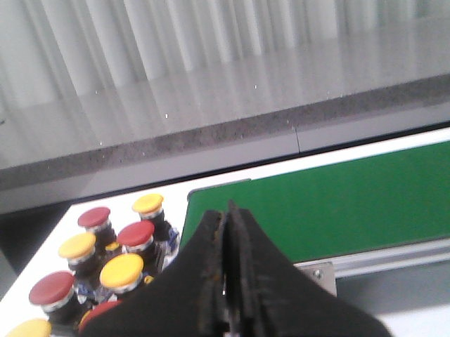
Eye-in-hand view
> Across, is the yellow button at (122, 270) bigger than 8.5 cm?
nope
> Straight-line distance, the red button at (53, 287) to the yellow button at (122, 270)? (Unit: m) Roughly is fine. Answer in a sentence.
The yellow button at (122, 270) lies at a distance from the red button at (53, 287) of about 0.06 m.
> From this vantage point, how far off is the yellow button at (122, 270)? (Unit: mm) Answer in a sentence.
The yellow button at (122, 270) has a depth from the camera of 306 mm.
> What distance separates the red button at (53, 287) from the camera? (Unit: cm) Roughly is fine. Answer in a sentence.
Measured from the camera, the red button at (53, 287) is 30 cm away.
